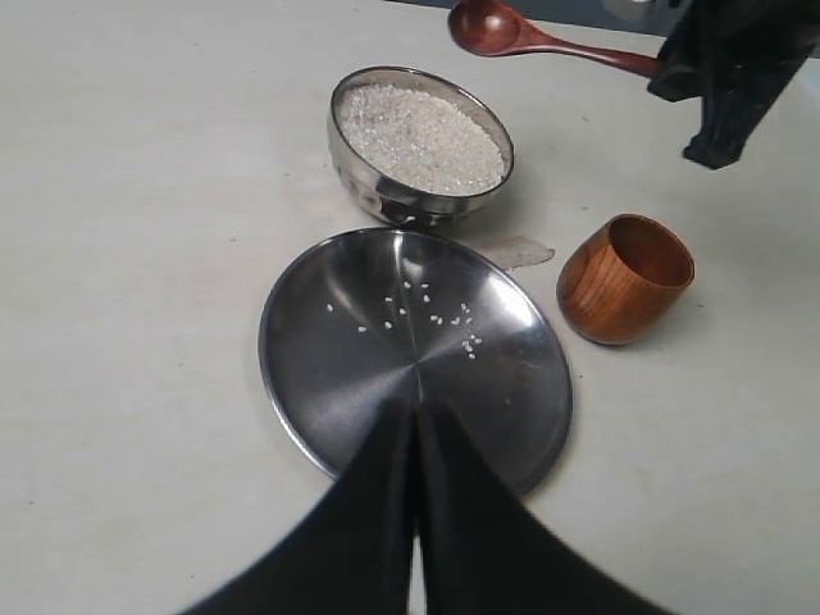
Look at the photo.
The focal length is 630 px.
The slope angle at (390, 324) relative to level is 3°.
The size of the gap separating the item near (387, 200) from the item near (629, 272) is 7.2 cm.
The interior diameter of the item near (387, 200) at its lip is 13.5 cm.
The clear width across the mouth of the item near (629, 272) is 6.2 cm.
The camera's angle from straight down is 41°.
